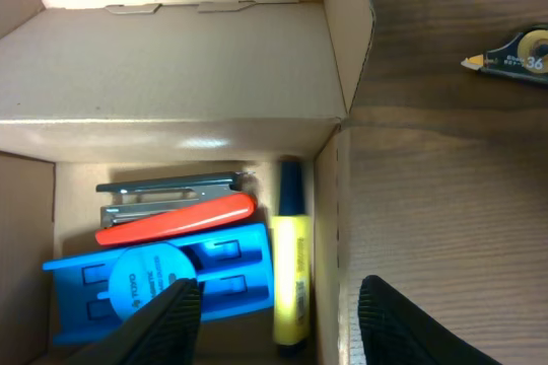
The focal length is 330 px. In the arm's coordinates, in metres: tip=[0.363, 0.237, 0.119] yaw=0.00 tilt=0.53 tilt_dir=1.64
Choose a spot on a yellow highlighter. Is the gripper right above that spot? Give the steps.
Yellow highlighter: at (292, 227)
Going straight down, the gripper lands at: (284, 256)
Offset right in the image ≈ 0.005 m
Offset up in the image ≈ 0.018 m
Image right, in the arm's axes = (cos(yaw), sin(yaw)) = (cos(0.00), sin(0.00)) = (1.000, 0.000)
Image up, in the arm's axes = (-sin(yaw), cos(yaw)) = (0.000, 1.000)
Move = offset right × image right + offset up × image up = 0.005 × (1.000, 0.000) + 0.018 × (0.000, 1.000) = (0.005, 0.018) m
New position = tip + move = (0.363, 0.237) + (0.005, 0.018) = (0.368, 0.255) m
Length of the move = √(0.005² + 0.018²) = 0.019 m
Lined up (within 0.02 m)? 0.019 < 0.02, so yes
